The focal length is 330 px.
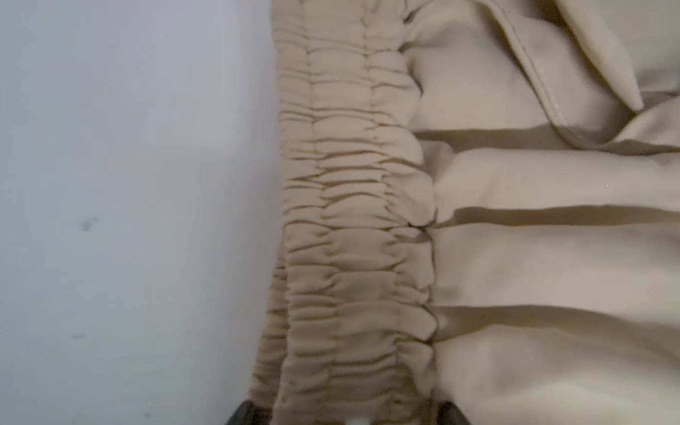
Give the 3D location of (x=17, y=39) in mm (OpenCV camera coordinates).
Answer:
(-102, -51, 109)

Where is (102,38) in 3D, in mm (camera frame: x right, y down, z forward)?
(-77, -53, 112)

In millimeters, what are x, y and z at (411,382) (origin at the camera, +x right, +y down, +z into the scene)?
(18, 39, 81)

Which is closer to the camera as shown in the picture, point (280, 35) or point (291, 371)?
point (291, 371)

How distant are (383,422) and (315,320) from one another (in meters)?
0.027

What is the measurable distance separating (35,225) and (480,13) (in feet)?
0.507

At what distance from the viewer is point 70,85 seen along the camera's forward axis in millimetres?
107

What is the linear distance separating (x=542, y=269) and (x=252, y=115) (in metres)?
0.099

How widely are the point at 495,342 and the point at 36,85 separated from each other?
0.154 meters

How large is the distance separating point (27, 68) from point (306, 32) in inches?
3.45

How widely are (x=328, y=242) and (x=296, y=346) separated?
0.084 feet

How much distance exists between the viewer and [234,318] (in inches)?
3.80

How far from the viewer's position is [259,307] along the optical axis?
0.098 meters

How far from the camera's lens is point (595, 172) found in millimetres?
104

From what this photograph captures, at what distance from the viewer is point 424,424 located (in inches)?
3.10

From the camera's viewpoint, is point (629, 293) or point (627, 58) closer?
point (629, 293)

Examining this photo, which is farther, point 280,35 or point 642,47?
point 642,47

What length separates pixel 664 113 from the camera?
0.115 m

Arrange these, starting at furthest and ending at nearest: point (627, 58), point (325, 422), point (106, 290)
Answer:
point (627, 58) → point (106, 290) → point (325, 422)

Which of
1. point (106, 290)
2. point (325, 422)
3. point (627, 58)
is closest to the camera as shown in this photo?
point (325, 422)

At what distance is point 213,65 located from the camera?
0.113 meters

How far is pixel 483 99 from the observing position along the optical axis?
0.365 feet

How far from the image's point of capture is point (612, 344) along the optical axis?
0.302 ft
